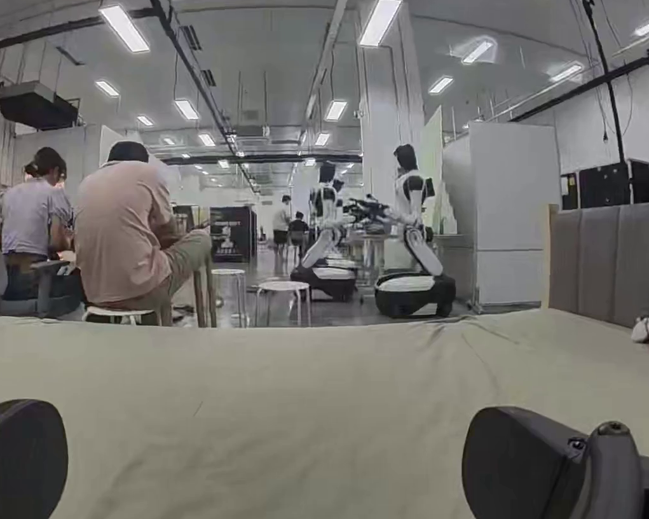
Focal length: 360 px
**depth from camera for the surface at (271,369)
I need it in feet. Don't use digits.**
Two feet

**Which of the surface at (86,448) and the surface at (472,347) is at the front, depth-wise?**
The surface at (86,448)

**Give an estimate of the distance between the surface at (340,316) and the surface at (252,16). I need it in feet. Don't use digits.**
Seventeen feet

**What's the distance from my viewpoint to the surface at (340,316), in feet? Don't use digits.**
Eleven feet

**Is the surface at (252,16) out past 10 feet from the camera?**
Yes

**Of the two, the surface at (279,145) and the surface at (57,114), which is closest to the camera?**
The surface at (57,114)

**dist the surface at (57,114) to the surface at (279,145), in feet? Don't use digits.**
Sixteen feet

